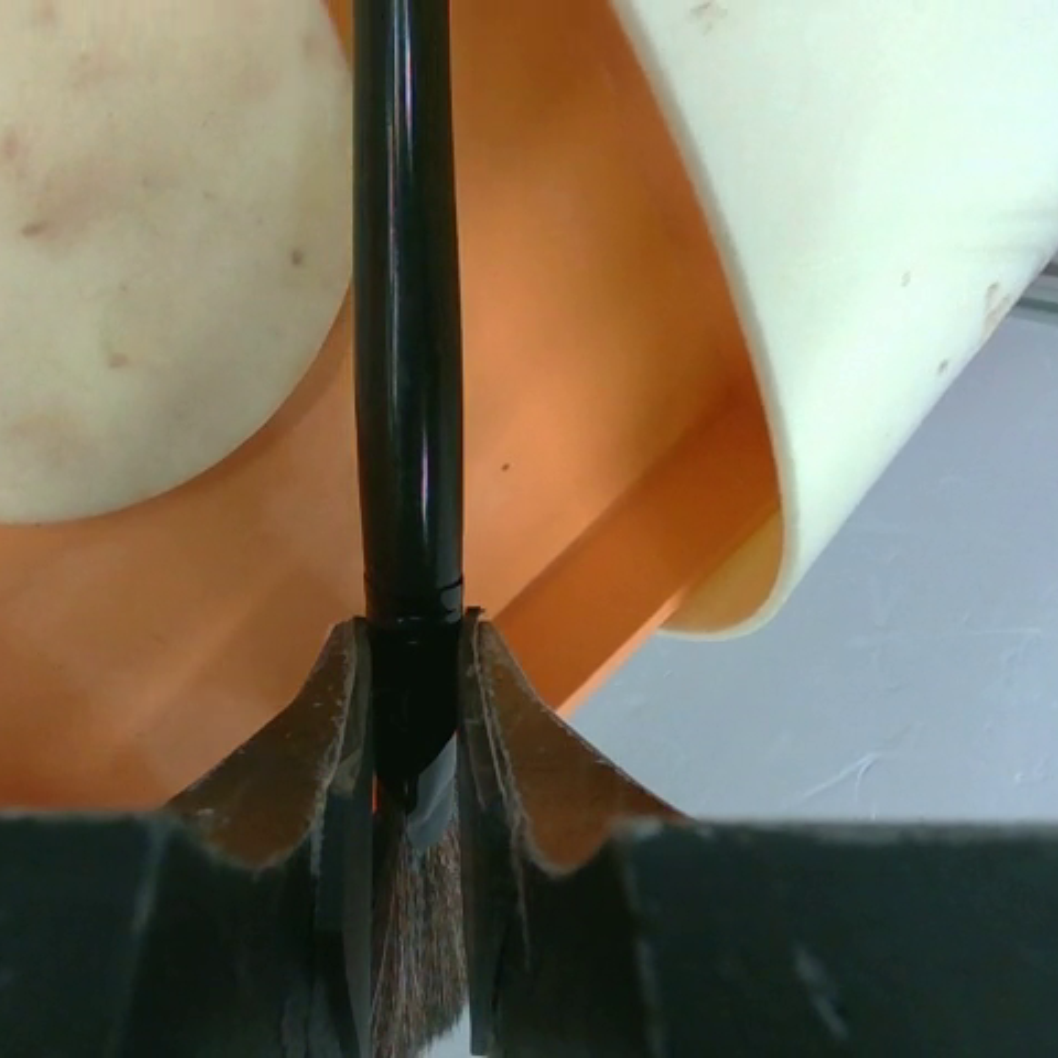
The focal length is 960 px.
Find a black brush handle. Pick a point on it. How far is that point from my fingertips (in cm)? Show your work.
Where the fingertips would meet: at (419, 639), depth ≈ 15.0 cm
Black brush handle: at (404, 109), depth ≈ 11.3 cm
Forward = object depth - fingertip depth = 11.3 - 15.0 = -3.7 cm
Right of the fingertips ≈ -0.1 cm
Down from the fingertips ≈ -6.7 cm
Total distance = sqrt(forward^2 + right^2 + down^2) = sqrt((-3.7)^2 + (-0.1)^2 + (-6.7)^2) = 7.7 cm
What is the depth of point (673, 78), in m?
0.08
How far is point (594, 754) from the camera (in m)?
0.09
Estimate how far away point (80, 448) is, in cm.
13.1
